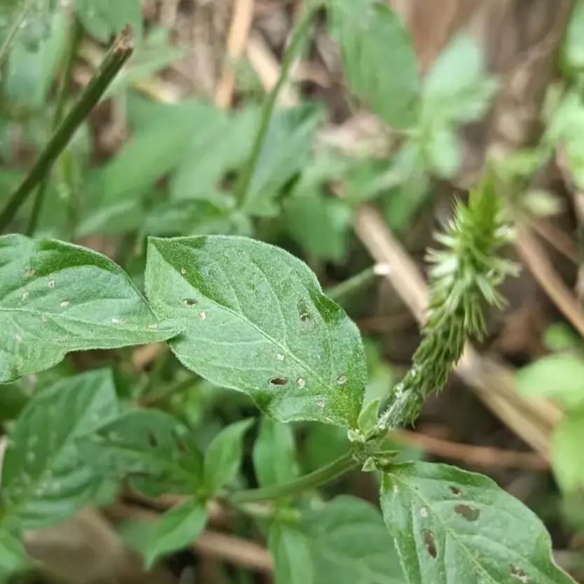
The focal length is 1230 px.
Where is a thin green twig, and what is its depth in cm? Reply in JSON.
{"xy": [63, 132], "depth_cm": 32.6}
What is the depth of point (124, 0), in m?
0.348
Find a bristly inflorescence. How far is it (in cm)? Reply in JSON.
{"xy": [456, 294], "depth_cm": 22.9}
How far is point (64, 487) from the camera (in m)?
0.361
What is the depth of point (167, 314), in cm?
25.6
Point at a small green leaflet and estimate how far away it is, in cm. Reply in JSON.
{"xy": [33, 307], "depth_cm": 26.4}
